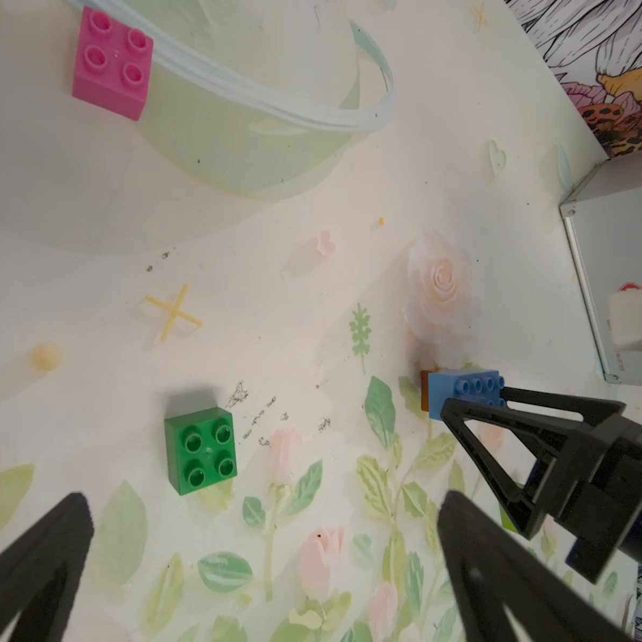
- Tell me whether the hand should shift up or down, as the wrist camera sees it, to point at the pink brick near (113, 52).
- up
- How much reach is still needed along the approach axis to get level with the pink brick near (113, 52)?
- around 137 millimeters
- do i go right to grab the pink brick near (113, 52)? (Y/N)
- N
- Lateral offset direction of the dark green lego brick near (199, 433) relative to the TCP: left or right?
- left
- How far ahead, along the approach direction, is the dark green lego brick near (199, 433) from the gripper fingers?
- around 71 millimeters
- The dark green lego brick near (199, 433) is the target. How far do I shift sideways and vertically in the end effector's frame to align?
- left: 34 millimeters; down: 43 millimeters
